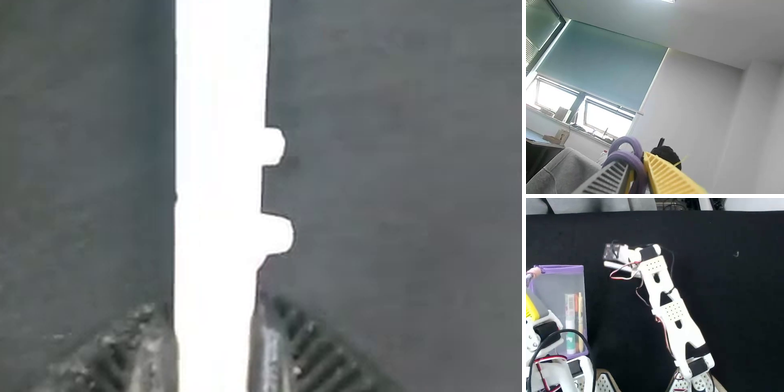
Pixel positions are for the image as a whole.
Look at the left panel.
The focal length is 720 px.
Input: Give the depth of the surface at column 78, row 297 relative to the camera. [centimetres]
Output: 12.3 cm.
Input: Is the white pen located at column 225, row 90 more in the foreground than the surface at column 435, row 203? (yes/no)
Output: Yes.
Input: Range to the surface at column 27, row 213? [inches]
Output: 4.6 in.
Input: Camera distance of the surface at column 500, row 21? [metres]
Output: 0.129 m.
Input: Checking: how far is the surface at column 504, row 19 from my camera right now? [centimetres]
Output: 12.9 cm.
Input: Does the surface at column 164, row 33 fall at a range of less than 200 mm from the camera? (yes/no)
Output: Yes.
